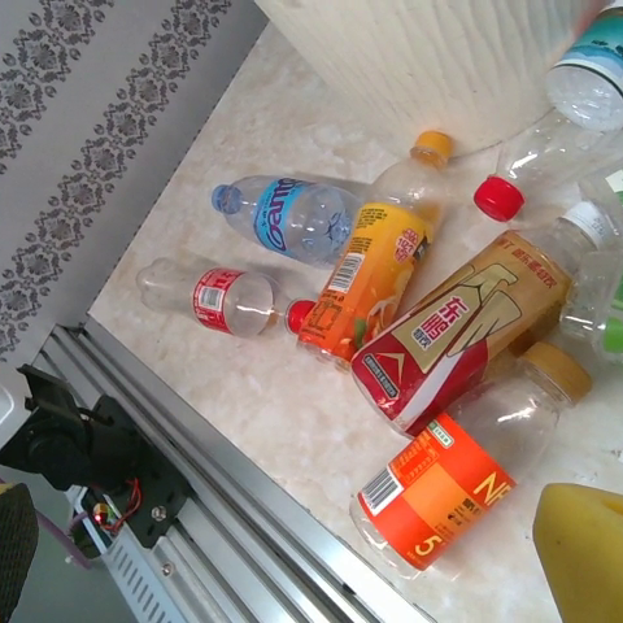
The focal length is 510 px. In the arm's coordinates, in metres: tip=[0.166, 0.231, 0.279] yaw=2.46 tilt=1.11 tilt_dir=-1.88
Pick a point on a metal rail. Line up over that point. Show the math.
Metal rail: pixel (243, 518)
Spot straight below the gripper: (571, 580)
Error right in the picture ≈ -0.244 m
Error up in the picture ≈ 0.060 m
Picture right, in the arm's axes = (cos(yaw), sin(yaw)) = (cos(2.46), sin(2.46)) = (-0.777, 0.630)
Picture up, in the arm's axes = (-sin(yaw), cos(yaw)) = (-0.630, -0.777)
Move = error right × picture right + error up × picture up = -0.244 × (-0.777, 0.630) + 0.060 × (-0.630, -0.777) = (0.152, -0.200) m
New position = tip + move = (0.166, 0.231) + (0.152, -0.200) = (0.318, 0.031) m
Distance to move = √(0.152² + (-0.200)²) = 0.251 m
Lined up before the move (within 0.02 m)? 0.251 ≥ 0.02, so no
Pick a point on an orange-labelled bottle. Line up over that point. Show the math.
Orange-labelled bottle: pixel (451, 501)
Spot straight below the gripper: (571, 580)
Error right in the picture ≈ -0.041 m
Error up in the picture ≈ 0.040 m
Picture right, in the arm's axes = (cos(yaw), sin(yaw)) = (cos(2.46), sin(2.46)) = (-0.777, 0.630)
Picture up, in the arm's axes = (-sin(yaw), cos(yaw)) = (-0.630, -0.777)
Move = error right × picture right + error up × picture up = -0.041 × (-0.777, 0.630) + 0.040 × (-0.630, -0.777) = (0.007, -0.057) m
New position = tip + move = (0.166, 0.231) + (0.007, -0.057) = (0.173, 0.174) m
Distance to move = √(0.007² + (-0.057)²) = 0.057 m
Lined up before the move (within 0.02 m)? 0.057 ≥ 0.02, so no
